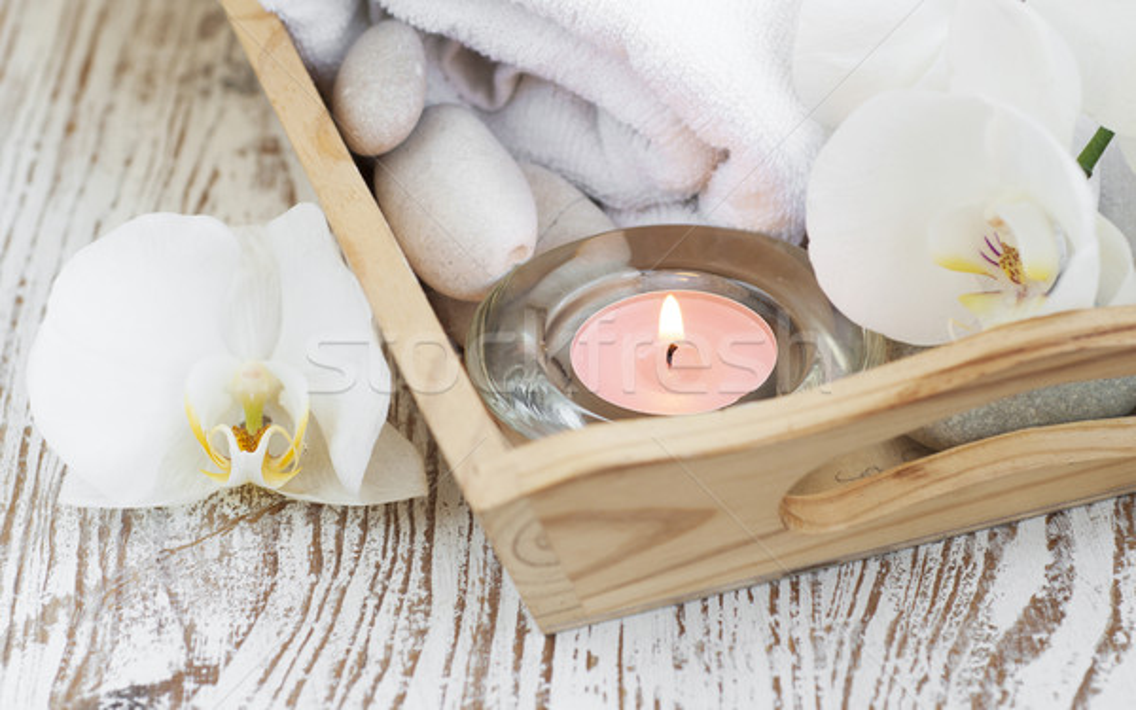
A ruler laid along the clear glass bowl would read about 8 cm.
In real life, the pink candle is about 4 cm long.
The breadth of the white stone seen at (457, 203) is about 3 cm.
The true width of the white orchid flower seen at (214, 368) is 7 cm.
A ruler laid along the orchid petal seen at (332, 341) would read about 6 cm.
